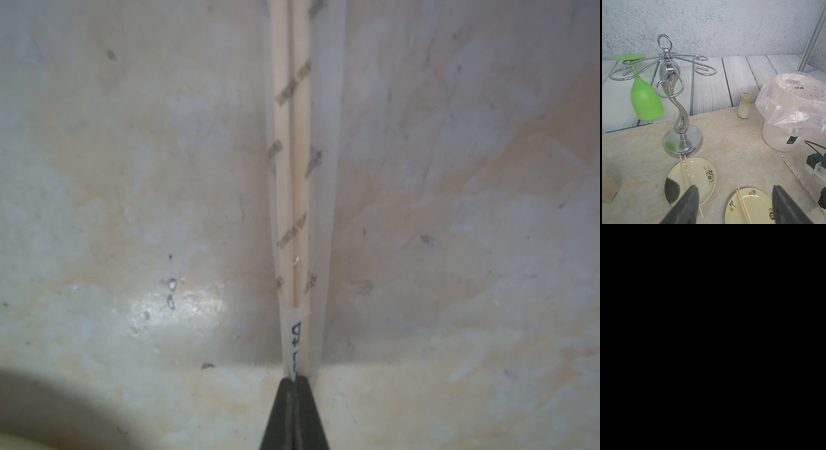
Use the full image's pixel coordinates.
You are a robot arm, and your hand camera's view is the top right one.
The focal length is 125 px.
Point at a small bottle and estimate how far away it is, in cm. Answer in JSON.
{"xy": [744, 105], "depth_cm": 60.3}
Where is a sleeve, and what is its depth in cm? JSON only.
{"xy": [797, 175], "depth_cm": 44.5}
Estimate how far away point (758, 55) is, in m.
0.617
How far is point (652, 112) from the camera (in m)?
0.393
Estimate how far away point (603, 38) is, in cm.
36.9
